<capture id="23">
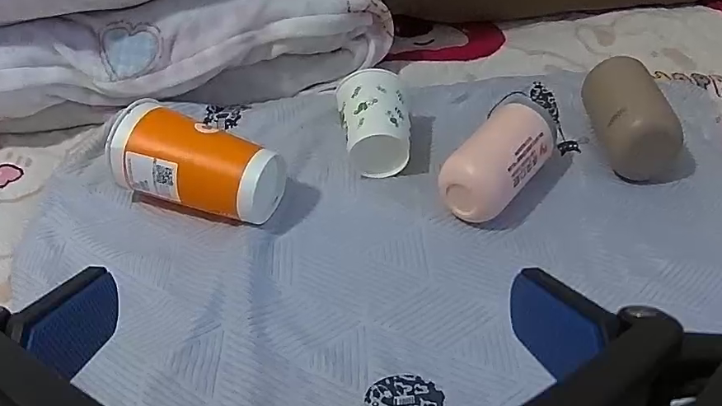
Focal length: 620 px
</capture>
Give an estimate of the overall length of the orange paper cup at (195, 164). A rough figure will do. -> about 6 inches
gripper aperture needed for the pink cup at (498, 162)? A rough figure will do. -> about 2 inches
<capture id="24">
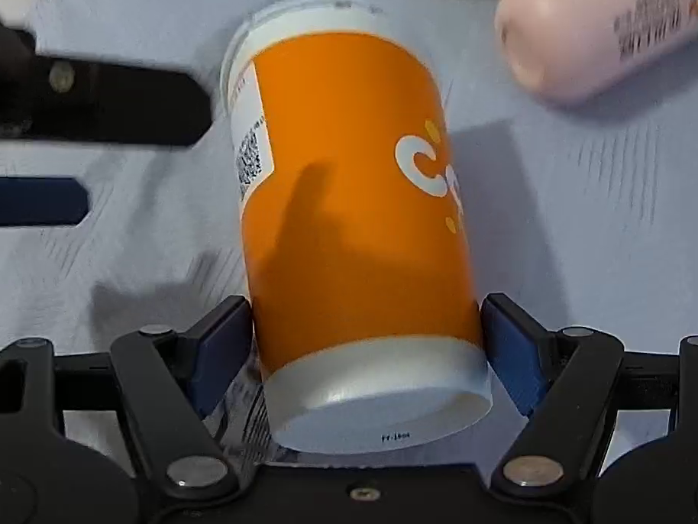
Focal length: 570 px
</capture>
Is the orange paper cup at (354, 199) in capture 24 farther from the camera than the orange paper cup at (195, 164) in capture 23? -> no
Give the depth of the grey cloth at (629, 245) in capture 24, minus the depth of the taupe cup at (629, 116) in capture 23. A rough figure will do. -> -10 inches
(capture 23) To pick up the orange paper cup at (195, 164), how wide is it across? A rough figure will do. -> about 3 inches
